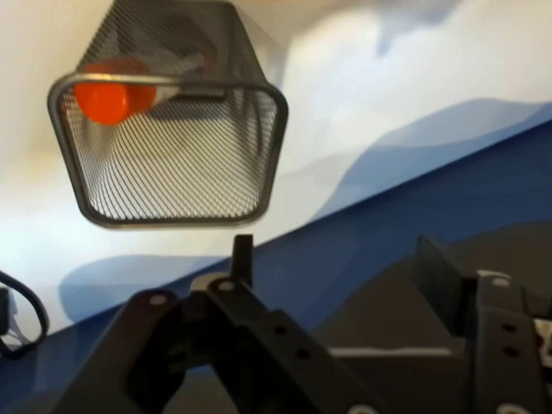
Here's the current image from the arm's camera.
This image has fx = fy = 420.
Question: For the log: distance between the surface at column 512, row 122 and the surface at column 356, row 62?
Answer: 0.193 m

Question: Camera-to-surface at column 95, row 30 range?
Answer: 0.256 m

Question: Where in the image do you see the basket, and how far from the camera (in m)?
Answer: column 175, row 221, 0.230 m

